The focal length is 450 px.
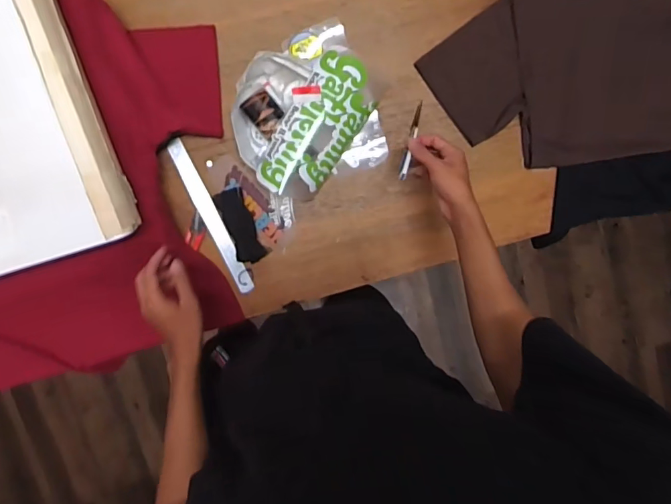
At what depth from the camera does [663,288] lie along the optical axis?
1.69 metres

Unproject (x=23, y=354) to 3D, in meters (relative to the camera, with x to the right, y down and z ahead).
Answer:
(-0.516, 0.169, 0.740)

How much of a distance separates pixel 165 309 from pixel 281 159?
11.10 inches

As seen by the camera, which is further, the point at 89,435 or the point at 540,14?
the point at 89,435

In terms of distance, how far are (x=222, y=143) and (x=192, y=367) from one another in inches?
14.57

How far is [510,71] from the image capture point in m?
0.75

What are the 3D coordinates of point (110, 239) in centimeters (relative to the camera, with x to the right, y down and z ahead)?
(-30.9, -1.7, 61.7)

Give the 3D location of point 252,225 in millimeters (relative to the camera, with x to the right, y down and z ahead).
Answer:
(-144, -46, 773)

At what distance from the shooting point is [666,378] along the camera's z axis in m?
1.76

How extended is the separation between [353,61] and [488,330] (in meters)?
0.44

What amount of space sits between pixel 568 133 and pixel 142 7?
0.73 meters

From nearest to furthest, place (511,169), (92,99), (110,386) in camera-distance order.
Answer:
(92,99), (511,169), (110,386)

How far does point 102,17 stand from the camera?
671mm

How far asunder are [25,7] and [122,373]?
1.33 meters

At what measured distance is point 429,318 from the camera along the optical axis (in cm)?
161.3

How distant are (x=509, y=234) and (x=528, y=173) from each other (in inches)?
4.40

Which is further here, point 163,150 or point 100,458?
point 100,458

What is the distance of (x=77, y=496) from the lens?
171.5 centimetres

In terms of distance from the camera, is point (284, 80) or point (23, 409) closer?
point (284, 80)

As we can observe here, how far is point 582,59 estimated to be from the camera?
741 mm

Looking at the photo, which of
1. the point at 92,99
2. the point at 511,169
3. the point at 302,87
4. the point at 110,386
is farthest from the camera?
the point at 110,386

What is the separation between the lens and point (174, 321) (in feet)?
2.00

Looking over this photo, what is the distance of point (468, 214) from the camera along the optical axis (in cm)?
61.8
